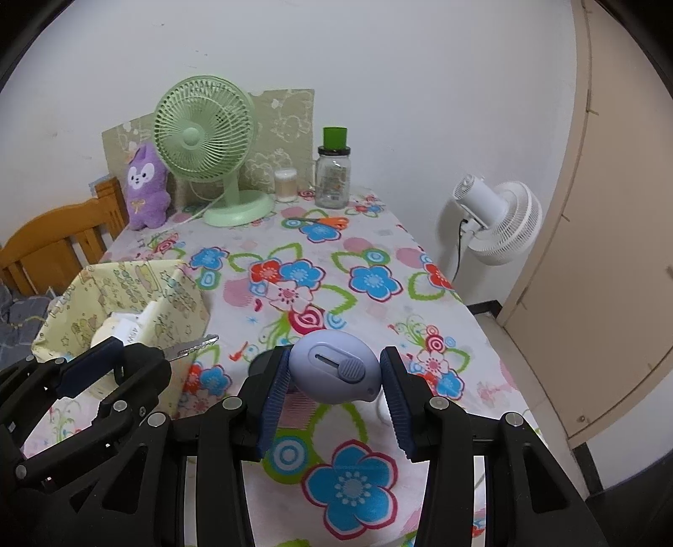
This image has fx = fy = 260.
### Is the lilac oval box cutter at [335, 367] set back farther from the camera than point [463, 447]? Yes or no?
Yes.

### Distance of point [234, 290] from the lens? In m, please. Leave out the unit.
0.36

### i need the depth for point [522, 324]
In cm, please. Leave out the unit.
110

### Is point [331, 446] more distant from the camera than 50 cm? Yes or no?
No.

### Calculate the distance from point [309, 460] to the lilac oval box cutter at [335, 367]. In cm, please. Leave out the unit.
15

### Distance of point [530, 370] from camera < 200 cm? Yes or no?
Yes.

